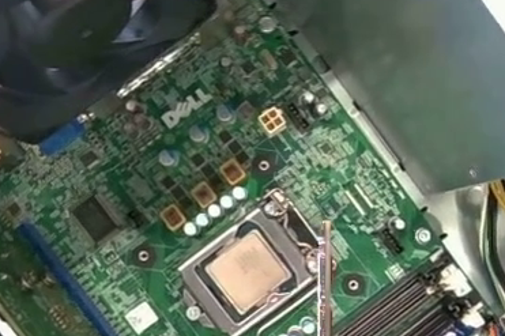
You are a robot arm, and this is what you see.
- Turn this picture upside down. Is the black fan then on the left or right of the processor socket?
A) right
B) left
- A)
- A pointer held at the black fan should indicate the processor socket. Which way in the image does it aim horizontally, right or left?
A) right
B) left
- A)
